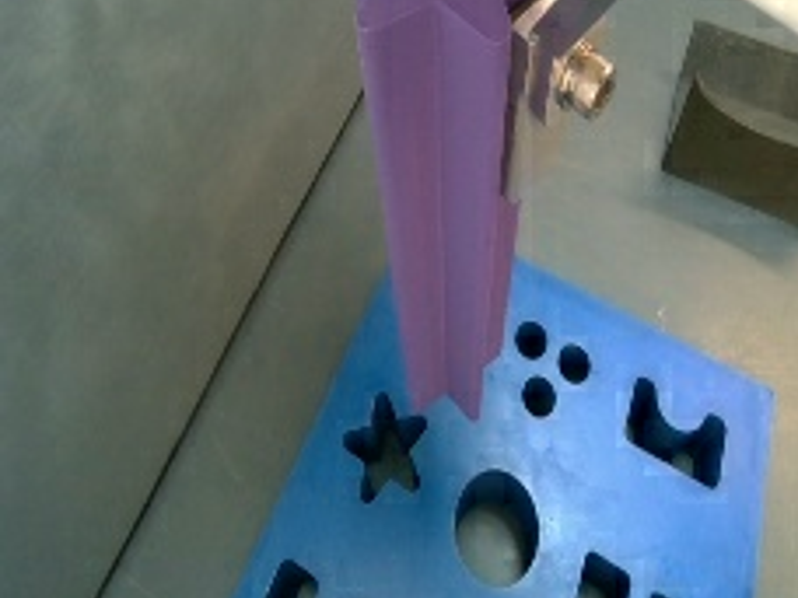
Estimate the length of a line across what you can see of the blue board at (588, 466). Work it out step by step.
Actual size ~ 25.1 cm
Edge pixels: (295, 466), (764, 466)
Size in pixels = 764 - 295 = 469 px
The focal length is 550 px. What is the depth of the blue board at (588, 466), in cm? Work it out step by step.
Depth = focal length * actual size / size in pixels = 550 * 25.1 / 469 = 29.4 cm
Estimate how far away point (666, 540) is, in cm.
27.5
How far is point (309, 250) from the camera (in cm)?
41.3
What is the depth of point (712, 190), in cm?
43.0
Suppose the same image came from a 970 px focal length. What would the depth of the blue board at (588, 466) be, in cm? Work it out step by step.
Depth = focal length * actual size / size in pixels = 970 * 25.1 / 469 = 51.9 cm
